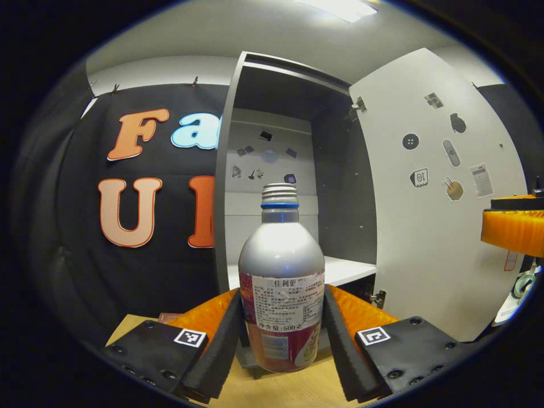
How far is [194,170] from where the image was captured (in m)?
0.644

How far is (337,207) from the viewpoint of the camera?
0.516 meters

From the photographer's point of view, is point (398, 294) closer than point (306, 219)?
Yes

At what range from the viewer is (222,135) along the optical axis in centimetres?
26.3

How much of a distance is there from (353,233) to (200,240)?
0.503 metres

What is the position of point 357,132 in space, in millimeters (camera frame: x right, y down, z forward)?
(236, -228, 430)

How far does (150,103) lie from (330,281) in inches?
43.07

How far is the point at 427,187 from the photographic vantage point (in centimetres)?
24.4

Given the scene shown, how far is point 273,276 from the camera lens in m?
0.094

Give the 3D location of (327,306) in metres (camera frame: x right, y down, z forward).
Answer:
(0.038, 0.080, 0.102)

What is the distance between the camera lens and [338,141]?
514 millimetres

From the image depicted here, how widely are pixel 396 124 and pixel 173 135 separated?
2.606 ft

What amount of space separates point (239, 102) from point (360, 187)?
1.659 feet

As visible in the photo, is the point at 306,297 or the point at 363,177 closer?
the point at 306,297

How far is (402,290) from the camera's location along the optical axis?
0.264 metres

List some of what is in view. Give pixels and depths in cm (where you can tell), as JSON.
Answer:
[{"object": "bottle", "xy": [282, 283], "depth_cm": 9.3}, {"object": "worktop", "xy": [282, 391]}]

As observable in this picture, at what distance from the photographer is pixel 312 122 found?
663 millimetres

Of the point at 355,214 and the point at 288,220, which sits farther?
the point at 355,214
